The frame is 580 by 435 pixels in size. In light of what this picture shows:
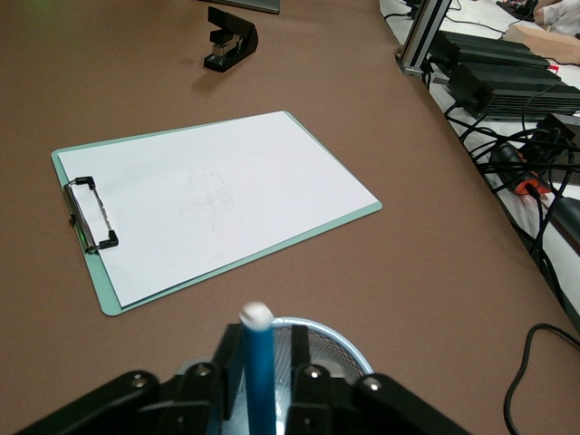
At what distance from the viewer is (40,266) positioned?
11.29 inches

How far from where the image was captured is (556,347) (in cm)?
33.0

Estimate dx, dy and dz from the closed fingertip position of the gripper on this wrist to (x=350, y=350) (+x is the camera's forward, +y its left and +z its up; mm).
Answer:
(19, -41, -9)

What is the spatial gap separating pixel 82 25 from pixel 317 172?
0.51 m

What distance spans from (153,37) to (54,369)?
0.58 metres

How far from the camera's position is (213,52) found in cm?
57.5

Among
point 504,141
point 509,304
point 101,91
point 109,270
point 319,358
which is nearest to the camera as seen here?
point 319,358

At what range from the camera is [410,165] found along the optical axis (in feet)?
1.63

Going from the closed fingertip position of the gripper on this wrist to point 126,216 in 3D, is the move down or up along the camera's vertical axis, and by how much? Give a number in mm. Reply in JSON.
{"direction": "up", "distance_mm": 63}

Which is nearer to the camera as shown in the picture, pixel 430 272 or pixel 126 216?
pixel 126 216

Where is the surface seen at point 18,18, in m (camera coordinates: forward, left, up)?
(0.572, 0.448, 0.329)

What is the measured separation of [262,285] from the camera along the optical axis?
0.32 meters

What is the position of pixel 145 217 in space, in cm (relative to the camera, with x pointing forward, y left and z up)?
(33.9, 14.2, 0.1)

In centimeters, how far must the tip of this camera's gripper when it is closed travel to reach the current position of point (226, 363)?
4.1

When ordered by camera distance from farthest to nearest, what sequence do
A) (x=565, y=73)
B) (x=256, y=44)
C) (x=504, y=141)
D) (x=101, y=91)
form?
(x=565, y=73) > (x=256, y=44) > (x=504, y=141) > (x=101, y=91)

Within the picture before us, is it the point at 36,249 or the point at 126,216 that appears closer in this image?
the point at 36,249

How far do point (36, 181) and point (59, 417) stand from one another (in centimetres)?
32.8

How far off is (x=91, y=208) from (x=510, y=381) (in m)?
0.41

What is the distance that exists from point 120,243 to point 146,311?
0.238ft

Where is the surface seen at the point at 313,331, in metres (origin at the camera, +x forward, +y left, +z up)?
(0.190, -0.011, -0.061)

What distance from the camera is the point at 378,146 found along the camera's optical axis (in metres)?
0.51

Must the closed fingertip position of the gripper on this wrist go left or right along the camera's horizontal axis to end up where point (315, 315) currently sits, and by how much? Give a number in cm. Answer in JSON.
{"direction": "right", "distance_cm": 3.1}

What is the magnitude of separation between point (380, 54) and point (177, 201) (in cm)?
62.9

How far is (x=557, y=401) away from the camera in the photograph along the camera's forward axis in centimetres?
29.3

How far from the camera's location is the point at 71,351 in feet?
0.81

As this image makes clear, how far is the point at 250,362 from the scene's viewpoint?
0.511 feet
